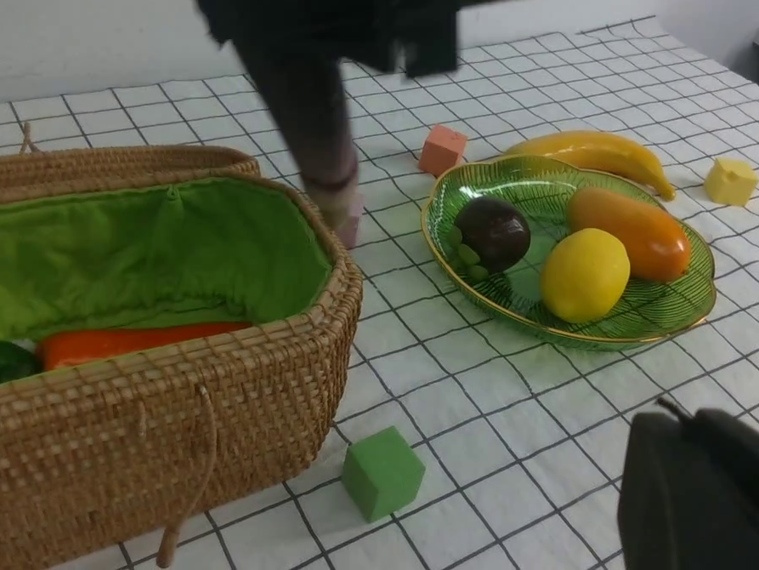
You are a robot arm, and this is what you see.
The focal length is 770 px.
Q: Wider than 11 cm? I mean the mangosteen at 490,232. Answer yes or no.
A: No.
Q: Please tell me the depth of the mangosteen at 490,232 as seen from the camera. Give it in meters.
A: 0.614 m.
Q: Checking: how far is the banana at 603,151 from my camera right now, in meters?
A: 0.771 m.
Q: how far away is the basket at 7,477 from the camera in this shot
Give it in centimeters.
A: 34.4 cm.
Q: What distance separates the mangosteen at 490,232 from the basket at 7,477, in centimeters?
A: 39.0 cm.
